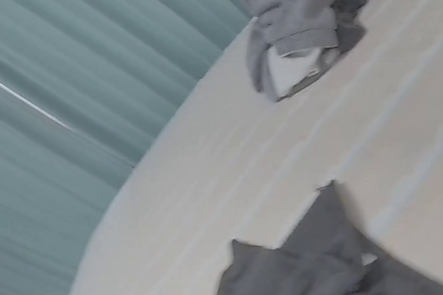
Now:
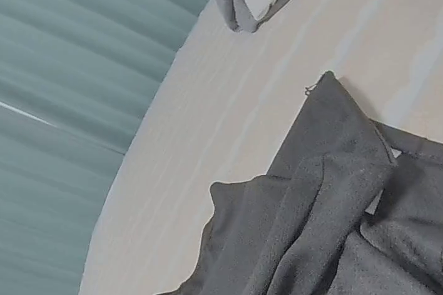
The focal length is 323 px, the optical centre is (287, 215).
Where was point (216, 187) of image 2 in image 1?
[235, 243]
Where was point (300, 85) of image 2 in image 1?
[312, 180]
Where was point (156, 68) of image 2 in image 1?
[172, 91]
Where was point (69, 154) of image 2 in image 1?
[78, 158]
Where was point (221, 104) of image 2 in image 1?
[241, 162]
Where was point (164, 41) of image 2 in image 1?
[185, 67]
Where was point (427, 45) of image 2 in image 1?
[405, 180]
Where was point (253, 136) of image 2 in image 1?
[268, 206]
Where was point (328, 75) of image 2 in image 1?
[333, 184]
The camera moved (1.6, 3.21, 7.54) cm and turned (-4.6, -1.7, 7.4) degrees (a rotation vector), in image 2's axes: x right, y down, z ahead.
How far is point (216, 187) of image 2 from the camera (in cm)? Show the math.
Same point in image 1: (235, 243)
Lens distortion: small
With the camera's turn undone = (235, 243) rotated by (4.6, 1.7, -7.4) degrees = (247, 223)
Shift in y = 223 − 187 = 36 px
Pixels from centre = 223 − 215 = 8 px
Depth = (focal length × move down − pixels from centre × move ahead) / shift = (323 × 3.21 − 8 × 7.54) / 36 = (1036.83 − 60.32) / 36 = 976.51 / 36 = 27.1 cm
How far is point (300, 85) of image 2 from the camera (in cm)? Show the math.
Same point in image 1: (312, 180)
Lens distortion: too large to triangulate
Estimated depth ≈ 23.8 cm
